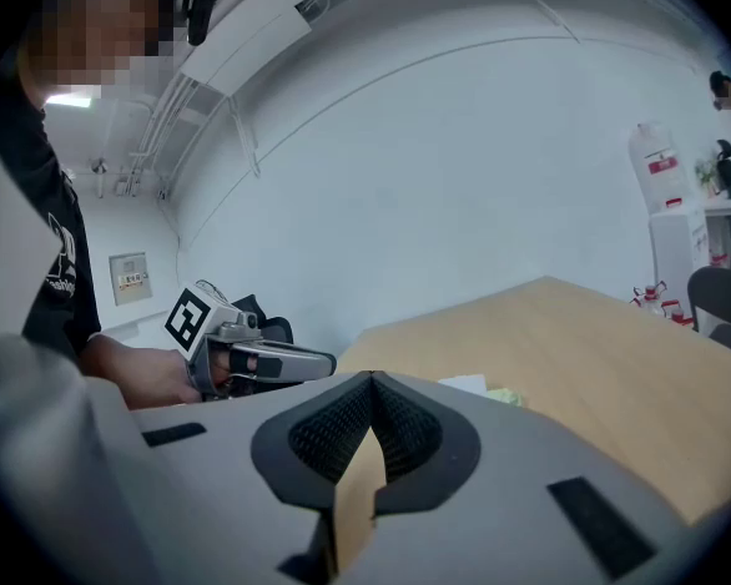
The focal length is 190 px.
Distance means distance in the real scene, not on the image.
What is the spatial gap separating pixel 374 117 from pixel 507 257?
1061 mm

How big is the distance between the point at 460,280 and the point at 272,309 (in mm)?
1346

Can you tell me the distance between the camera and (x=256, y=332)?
231 mm

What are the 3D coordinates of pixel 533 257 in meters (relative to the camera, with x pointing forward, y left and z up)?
(0.716, -0.818, 0.162)

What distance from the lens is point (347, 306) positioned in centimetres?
115.3

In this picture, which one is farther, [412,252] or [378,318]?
[378,318]

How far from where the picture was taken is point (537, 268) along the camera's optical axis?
28.27 inches

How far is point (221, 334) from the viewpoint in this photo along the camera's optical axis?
170 mm

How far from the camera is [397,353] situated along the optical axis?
665 millimetres

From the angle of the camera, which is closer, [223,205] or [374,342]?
[374,342]

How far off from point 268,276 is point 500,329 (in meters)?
1.460

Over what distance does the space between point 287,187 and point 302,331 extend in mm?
1017

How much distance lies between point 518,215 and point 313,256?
116.9 centimetres

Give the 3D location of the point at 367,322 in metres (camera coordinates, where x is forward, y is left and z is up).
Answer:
(1.128, -0.010, -0.180)

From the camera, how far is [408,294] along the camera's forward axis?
996mm

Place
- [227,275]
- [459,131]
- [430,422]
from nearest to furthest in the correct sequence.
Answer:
[430,422] → [459,131] → [227,275]

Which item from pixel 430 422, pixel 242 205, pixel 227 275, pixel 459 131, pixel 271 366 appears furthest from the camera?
pixel 227 275

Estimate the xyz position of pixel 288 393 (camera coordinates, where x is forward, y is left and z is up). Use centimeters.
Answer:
(7.9, 3.5, -4.7)

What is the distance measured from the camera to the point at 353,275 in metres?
1.092

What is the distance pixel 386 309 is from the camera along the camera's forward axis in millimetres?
1065

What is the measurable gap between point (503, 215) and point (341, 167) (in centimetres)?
92.2

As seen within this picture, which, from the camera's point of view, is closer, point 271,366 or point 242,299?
point 271,366

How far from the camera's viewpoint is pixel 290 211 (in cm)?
116.6
